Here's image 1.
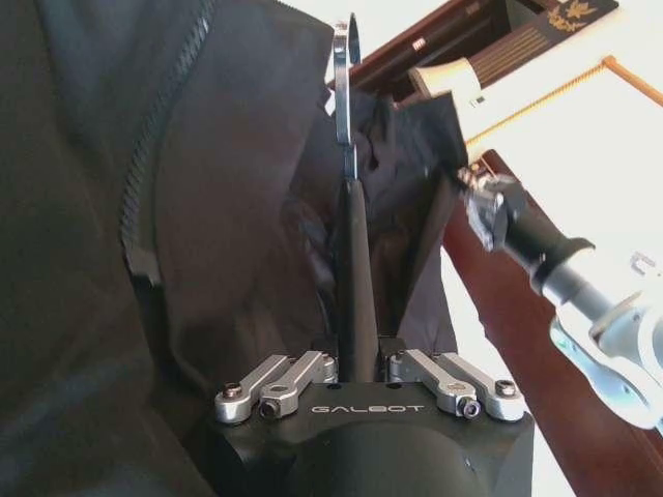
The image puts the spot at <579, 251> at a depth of 37 cm.
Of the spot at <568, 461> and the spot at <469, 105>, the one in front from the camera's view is the spot at <568, 461>.
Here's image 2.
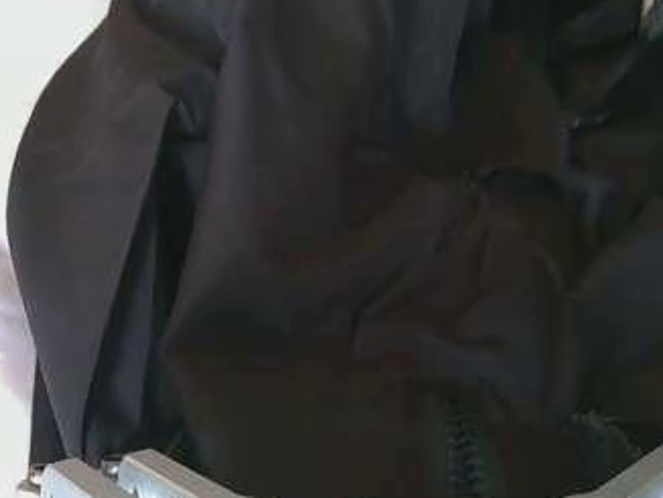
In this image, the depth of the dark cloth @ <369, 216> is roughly 26 cm.
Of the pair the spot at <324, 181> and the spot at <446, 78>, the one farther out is the spot at <446, 78>.
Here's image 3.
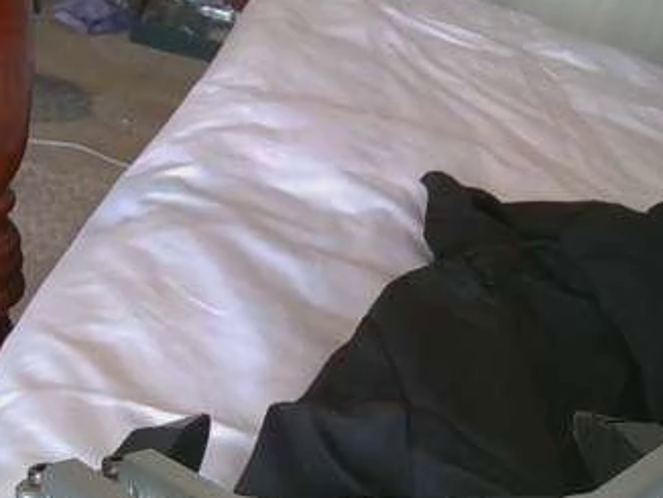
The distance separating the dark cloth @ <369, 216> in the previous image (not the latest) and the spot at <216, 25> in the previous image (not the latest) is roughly 9 cm.
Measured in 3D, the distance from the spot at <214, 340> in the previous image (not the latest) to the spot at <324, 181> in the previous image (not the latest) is 7 cm.
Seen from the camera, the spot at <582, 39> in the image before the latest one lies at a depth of 36 cm.
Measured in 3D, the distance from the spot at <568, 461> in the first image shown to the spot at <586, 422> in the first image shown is 16 cm.
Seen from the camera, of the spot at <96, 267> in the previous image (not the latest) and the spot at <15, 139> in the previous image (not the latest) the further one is the spot at <15, 139> in the previous image (not the latest).
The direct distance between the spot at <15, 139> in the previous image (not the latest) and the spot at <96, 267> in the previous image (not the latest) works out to 10 cm.
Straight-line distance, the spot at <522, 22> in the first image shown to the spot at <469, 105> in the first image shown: 107 cm.
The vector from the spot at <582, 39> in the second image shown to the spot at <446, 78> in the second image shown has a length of 9 cm.
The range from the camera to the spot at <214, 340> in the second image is 22 cm.
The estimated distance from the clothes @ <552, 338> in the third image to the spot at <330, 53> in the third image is 65 cm.
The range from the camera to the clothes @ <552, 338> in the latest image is 49 cm.
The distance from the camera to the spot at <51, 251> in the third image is 158 cm.
